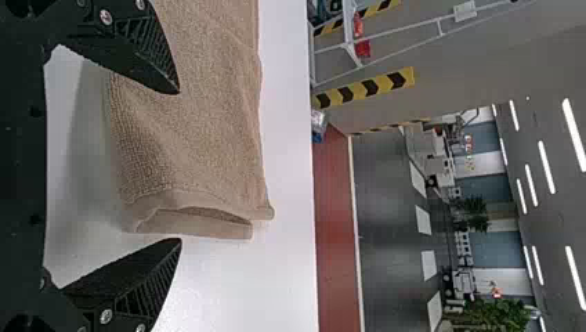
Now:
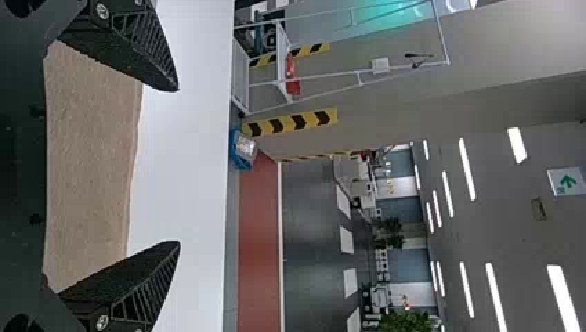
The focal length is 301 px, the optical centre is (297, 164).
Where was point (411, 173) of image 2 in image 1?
[495, 148]
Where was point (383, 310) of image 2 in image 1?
[467, 296]
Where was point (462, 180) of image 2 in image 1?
[567, 149]
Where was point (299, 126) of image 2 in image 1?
[370, 92]
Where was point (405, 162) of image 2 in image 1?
[488, 136]
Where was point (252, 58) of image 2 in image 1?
[316, 27]
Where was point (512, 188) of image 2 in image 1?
out of view
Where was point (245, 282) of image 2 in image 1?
[321, 257]
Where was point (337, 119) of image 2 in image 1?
[414, 80]
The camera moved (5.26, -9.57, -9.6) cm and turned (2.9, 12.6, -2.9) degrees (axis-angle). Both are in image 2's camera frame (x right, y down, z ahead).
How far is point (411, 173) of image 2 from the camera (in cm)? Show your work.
Same point in image 1: (495, 148)
Lens distortion: small
Without the rotation = (495, 148) rotated by (-2.9, -12.6, 2.9) degrees = (411, 172)
Parallax in y = 172 - 173 = -1 px, too small to triangulate
Estimated depth ≈ 1431.0 cm
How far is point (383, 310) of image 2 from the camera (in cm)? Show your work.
Same point in image 1: (467, 296)
Lens distortion: small
Without the rotation = (467, 296) rotated by (-2.9, -12.6, 2.9) degrees = (384, 308)
Parallax in y = 308 - 310 = -2 px, too small to triangulate
Estimated depth ≈ 861.6 cm
